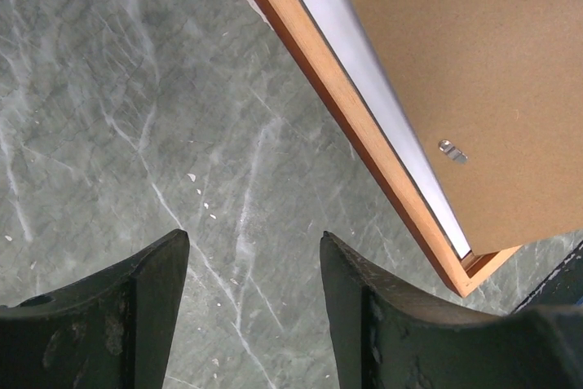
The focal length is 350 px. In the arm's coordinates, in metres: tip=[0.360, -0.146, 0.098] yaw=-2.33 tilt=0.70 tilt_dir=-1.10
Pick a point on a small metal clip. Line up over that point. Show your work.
Small metal clip: at (447, 148)
Where the gripper would land: (222, 192)
Gap right in the image ~ 0.160 m
Gap up in the image ~ 0.028 m
Image right, in the arm's axes = (cos(yaw), sin(yaw)) = (cos(-2.33), sin(-2.33)) = (-0.688, -0.725)
Image up, in the arm's axes = (-sin(yaw), cos(yaw)) = (0.725, -0.688)
Move = gap right * image right + gap up * image up = 0.160 * (-0.688, -0.725) + 0.028 * (0.725, -0.688) = (-0.090, -0.135) m
Goal = tip + move = (0.360, -0.146) + (-0.090, -0.135) = (0.270, -0.281) m
Length of the move = sqrt((-0.090)**2 + (-0.135)**2) = 0.162 m
Lined up to begin with (within 0.02 m)? 0.162 >= 0.02, so no
